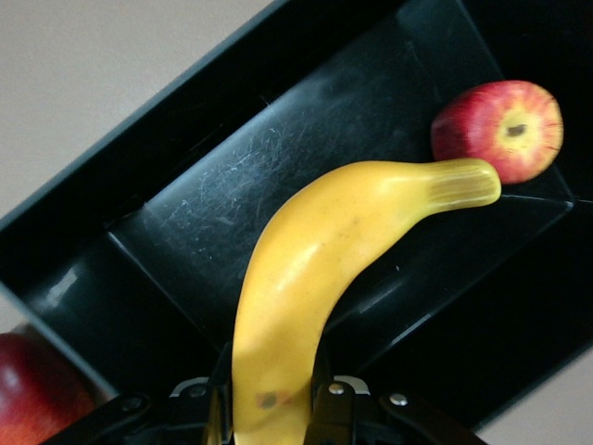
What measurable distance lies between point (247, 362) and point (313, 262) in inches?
1.66

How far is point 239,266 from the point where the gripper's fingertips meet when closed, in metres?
0.116

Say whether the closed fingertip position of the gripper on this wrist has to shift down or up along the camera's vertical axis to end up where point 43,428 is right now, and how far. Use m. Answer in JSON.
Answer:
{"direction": "down", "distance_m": 0.068}

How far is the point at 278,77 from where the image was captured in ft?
0.810

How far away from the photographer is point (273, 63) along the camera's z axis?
21.5 centimetres

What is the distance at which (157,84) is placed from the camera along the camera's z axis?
0.244m

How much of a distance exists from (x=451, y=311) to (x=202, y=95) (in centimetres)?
23.9

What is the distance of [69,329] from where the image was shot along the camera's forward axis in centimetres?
17.6

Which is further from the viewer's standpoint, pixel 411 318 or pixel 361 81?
pixel 411 318

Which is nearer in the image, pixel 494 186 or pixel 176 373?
pixel 494 186

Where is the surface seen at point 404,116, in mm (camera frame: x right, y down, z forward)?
(77, -81, 264)

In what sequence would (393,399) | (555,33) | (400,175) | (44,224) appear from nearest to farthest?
(393,399), (400,175), (44,224), (555,33)

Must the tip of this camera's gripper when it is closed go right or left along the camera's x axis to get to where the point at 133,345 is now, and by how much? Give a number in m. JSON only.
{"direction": "left", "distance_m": 0.086}

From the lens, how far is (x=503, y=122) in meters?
0.211

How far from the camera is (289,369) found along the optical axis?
0.418ft

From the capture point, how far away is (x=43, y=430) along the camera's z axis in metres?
0.231

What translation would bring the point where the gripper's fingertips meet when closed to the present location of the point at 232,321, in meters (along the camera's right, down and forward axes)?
(-0.042, 0.011, 0.113)

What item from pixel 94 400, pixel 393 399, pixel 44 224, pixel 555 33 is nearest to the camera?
pixel 393 399

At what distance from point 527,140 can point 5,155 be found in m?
0.336

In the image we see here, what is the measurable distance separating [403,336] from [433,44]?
22.4 centimetres

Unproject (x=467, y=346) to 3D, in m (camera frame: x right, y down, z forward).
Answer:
(0.116, 0.083, 0.246)

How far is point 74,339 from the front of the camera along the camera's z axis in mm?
175

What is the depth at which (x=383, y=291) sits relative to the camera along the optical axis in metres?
0.286

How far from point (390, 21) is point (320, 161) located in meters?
0.109

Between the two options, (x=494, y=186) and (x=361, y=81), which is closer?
(x=494, y=186)

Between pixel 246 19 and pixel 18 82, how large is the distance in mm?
157

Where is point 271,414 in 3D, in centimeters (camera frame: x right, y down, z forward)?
(-1.0, 6.7, 12.7)
